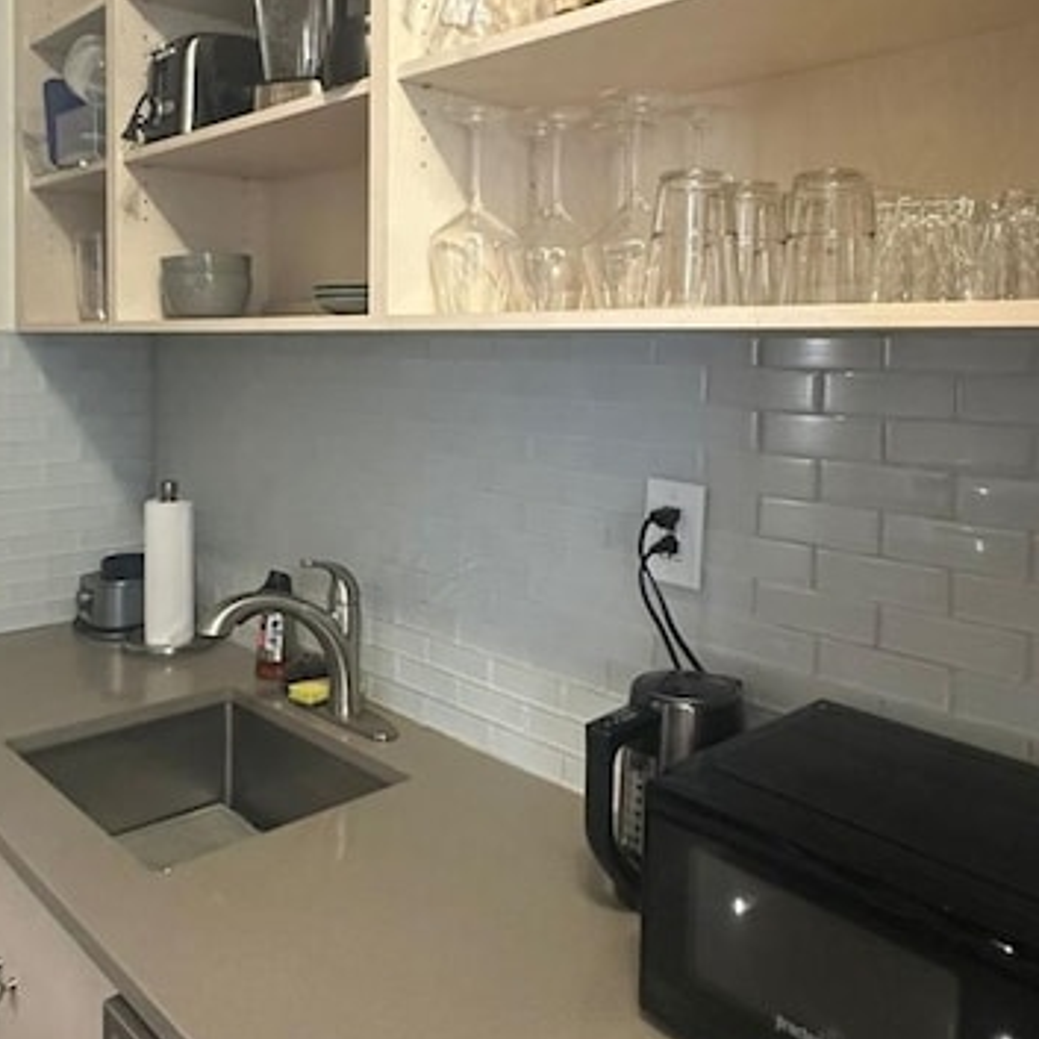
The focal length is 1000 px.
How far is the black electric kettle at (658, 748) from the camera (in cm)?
106.1
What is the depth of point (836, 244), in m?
0.896
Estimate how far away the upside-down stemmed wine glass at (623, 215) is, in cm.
106.5
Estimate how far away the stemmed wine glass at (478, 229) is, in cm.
111.7
